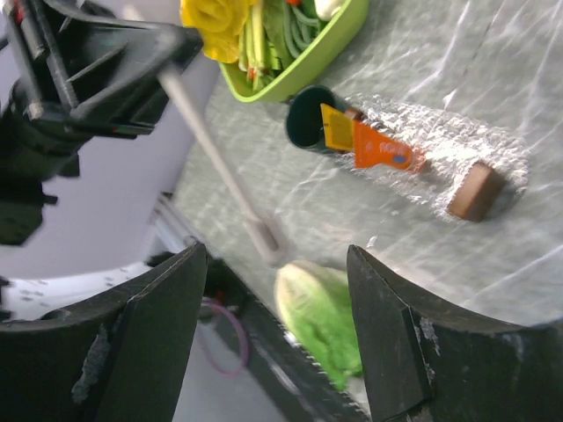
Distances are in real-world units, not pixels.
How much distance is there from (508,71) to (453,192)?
5.93 inches

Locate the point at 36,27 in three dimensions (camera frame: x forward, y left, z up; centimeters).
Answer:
(21.6, 15.8, 11.4)

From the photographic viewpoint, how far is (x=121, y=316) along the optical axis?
0.250 feet

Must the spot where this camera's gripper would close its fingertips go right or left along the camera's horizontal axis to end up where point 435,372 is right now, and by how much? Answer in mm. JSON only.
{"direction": "right", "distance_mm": 31}

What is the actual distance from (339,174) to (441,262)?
0.644 feet

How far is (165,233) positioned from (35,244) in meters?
0.268

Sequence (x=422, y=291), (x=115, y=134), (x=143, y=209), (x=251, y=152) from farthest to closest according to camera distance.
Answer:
(x=143, y=209) → (x=251, y=152) → (x=115, y=134) → (x=422, y=291)

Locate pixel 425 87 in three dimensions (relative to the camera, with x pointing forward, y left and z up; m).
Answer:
(0.460, -0.184, 0.163)

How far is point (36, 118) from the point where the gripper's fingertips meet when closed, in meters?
0.171

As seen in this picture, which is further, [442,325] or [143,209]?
[143,209]

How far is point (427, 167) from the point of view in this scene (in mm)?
447

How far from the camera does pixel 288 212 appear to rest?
59.5 centimetres

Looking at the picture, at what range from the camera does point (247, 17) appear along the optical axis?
591mm

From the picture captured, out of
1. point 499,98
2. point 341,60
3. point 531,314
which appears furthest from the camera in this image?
point 341,60

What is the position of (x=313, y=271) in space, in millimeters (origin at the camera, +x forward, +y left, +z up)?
(478, -36, -86)

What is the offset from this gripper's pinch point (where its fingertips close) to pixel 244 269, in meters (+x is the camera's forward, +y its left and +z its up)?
(0.506, 0.076, -0.096)

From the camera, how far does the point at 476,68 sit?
16.55 inches

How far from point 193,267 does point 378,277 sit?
0.222 ft

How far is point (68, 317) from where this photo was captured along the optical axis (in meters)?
0.071

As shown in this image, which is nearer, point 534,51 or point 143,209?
point 534,51

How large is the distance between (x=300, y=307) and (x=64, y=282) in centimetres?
36.1

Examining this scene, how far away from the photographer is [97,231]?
0.811 metres

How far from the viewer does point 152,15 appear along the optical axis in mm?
664

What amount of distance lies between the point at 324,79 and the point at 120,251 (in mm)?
658

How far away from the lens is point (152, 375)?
9.2 cm

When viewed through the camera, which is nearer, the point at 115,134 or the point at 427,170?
the point at 115,134

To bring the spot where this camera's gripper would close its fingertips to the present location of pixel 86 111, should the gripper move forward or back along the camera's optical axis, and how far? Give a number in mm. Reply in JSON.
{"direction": "forward", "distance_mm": 56}
